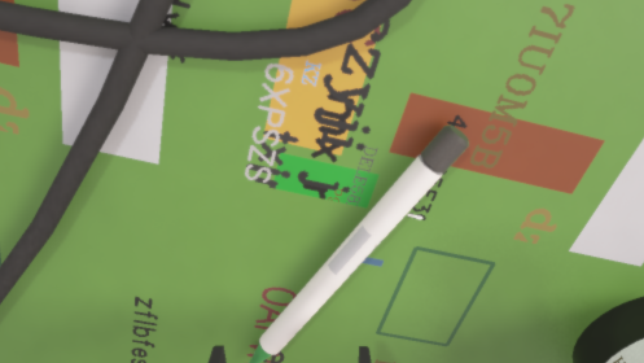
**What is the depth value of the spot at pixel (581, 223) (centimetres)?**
15.2

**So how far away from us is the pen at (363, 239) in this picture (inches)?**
5.7

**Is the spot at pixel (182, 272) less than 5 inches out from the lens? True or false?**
False.

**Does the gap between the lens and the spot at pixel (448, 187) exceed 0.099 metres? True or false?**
True.

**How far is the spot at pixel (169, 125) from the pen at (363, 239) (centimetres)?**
6.2

